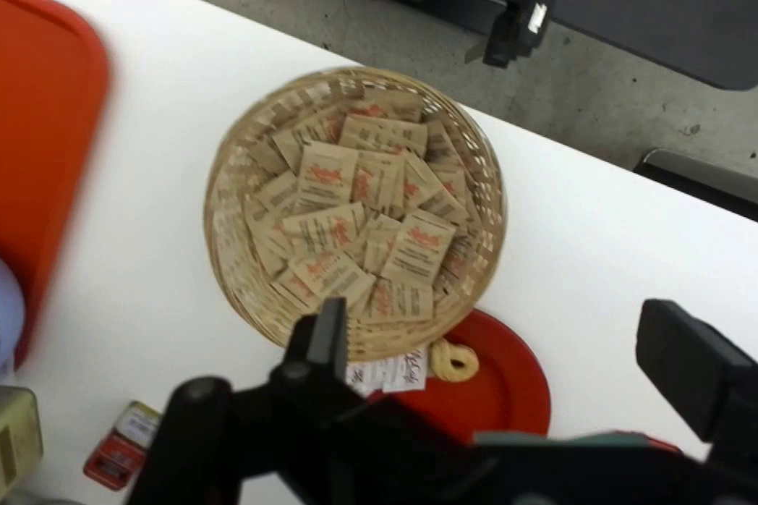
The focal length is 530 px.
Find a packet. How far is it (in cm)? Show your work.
Position in the image: (426, 232)
Edges: (404, 283), (433, 216)
Span in pixels = sqrt((433 - 404)^2 + (283 - 216)^2) = 73 px
Physical span ≈ 6.1 cm
Depth = focal length * physical span / span in pixels = 530 * 6.1 / 73 = 44.3 cm
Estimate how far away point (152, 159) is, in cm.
44.7
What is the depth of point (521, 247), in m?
0.471
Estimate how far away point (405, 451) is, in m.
0.086
